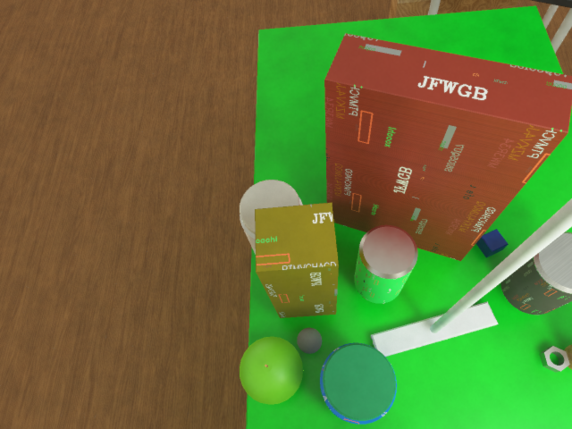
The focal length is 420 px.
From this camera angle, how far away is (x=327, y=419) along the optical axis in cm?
51.4

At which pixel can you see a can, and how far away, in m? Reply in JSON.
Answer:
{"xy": [542, 279], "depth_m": 0.460}

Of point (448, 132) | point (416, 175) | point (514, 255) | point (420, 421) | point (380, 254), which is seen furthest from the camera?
point (420, 421)

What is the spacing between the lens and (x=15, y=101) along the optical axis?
5.933 feet

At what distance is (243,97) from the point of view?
66.59 inches

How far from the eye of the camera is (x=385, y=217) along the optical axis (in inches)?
21.73

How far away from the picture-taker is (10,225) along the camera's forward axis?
60.34 inches

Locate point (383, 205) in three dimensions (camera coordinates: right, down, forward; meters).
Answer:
(0.123, -0.012, 0.524)

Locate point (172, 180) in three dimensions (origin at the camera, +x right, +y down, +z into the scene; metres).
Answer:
(-0.425, -0.128, 1.551)

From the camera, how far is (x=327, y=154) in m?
0.469

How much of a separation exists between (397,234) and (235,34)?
1.644 meters

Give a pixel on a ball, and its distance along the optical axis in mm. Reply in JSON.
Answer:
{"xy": [309, 340], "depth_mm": 526}

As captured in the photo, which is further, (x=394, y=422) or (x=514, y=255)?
(x=394, y=422)

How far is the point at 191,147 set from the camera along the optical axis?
5.278 feet

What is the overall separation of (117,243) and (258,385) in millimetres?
1133

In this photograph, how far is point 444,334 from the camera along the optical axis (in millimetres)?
532

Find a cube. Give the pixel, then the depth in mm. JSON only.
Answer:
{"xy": [492, 243], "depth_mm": 564}

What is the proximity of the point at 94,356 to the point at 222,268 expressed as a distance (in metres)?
0.475

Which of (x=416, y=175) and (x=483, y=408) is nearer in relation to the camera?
(x=416, y=175)

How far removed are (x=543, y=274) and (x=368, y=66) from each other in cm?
30.3

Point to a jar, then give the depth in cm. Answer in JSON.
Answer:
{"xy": [357, 383], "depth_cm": 42.3}
